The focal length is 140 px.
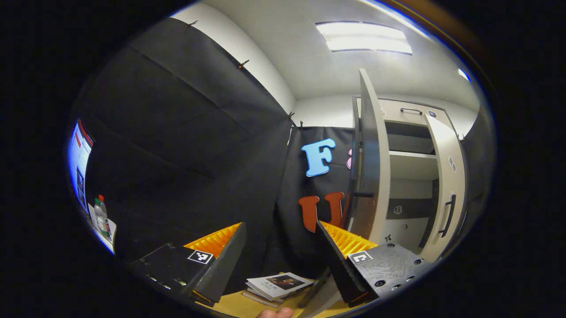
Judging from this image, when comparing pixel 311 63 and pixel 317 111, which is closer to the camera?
pixel 311 63

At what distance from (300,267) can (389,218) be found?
73.5 cm

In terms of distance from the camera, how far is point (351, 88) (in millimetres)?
1685

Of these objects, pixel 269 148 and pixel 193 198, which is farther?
pixel 269 148

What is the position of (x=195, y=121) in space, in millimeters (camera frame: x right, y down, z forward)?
(-368, -188, 477)

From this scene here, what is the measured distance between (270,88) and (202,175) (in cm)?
139.1

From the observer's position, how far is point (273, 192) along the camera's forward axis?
38.50 inches

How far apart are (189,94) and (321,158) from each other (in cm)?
91.2

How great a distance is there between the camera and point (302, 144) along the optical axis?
1.14 meters

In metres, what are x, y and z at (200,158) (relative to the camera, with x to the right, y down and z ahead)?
(-0.374, -0.015, 0.549)

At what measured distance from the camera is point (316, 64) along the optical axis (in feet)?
4.46

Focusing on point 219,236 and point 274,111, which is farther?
point 274,111

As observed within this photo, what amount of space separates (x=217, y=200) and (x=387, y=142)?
72.3 cm

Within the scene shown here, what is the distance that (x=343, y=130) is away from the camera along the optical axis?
3.479ft

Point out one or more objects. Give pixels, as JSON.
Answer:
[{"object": "lit screen", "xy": [79, 154]}, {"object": "clear bottle", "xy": [101, 216]}, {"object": "cabinet", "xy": [411, 168]}]

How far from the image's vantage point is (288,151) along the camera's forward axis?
44.85 inches

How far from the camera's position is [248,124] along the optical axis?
777mm

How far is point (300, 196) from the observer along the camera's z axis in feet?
3.07
